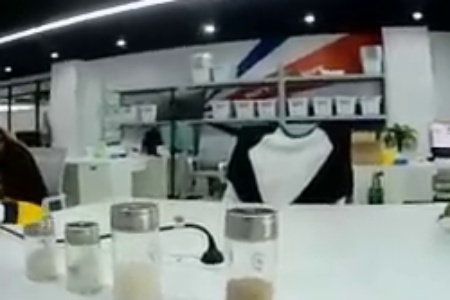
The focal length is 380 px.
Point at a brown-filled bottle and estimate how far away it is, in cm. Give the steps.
Position in the image: (249, 270)
Edge pixels: (228, 267), (275, 268)
Apparent size = sqrt((275 - 228)^2 + (268 - 267)^2) = 47 px
Real size ≈ 4.7 cm
Distance = focal length * real size / apparent size = 380 * 4.7 / 47 = 38.0 cm
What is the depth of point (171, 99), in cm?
423.5
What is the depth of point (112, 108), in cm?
571.0
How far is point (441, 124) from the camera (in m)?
2.630
